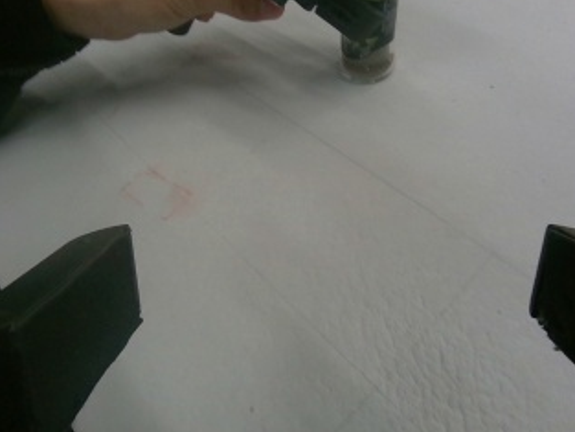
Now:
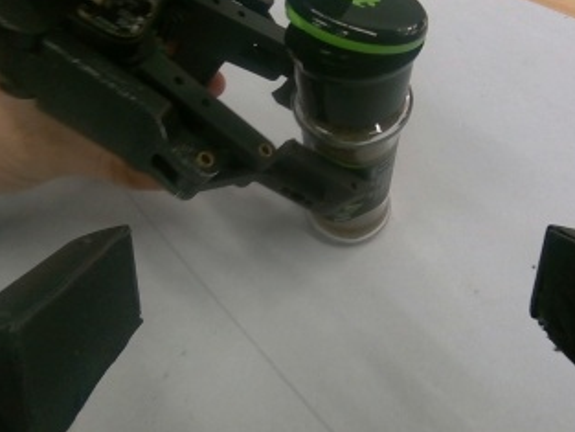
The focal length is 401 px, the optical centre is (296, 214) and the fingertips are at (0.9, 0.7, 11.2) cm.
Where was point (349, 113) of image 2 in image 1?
out of view
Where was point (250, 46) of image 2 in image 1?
out of view
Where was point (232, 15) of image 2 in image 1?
out of view
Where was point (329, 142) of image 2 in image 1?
out of view
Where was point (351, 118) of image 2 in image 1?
out of view
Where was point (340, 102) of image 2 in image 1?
out of view
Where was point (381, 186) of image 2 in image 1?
[389, 23]
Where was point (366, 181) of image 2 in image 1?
[381, 11]
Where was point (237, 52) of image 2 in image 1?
out of view
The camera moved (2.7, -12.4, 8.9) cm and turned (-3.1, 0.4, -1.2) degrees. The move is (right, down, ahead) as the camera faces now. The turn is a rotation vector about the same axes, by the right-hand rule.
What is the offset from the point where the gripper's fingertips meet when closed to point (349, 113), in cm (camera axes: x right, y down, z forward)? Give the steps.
Same point in image 1: out of view, so can't triangulate
Depth by eye ≈ 12.3 cm
Right of the camera = (x - centre x) · depth / focal length = (349 - 296) · 12.3 / 401 = 1.6 cm
Down from the camera = (y - centre y) · depth / focal length = (113 - 214) · 12.3 / 401 = -3.1 cm
Offset = (right, down, depth) - fingertips = (1.6, -3.1, 12.3) - (0.9, 0.7, 11.2) = (0.7, -3.8, 1.1) cm
Would the fingertips close on that exact spot? no
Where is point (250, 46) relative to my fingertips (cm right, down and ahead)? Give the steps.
Same point in image 1: out of view, so can't triangulate
Depth by eye ≈ 15.2 cm
Right of the camera = (x - centre x) · depth / focal length = (250 - 296) · 15.2 / 401 = -1.7 cm
Down from the camera = (y - centre y) · depth / focal length = (46 - 214) · 15.2 / 401 = -6.4 cm
Offset = (right, down, depth) - fingertips = (-1.7, -6.4, 15.2) - (0.9, 0.7, 11.2) = (-2.6, -7.1, 4.0) cm
Would the fingertips close on that exact spot? no
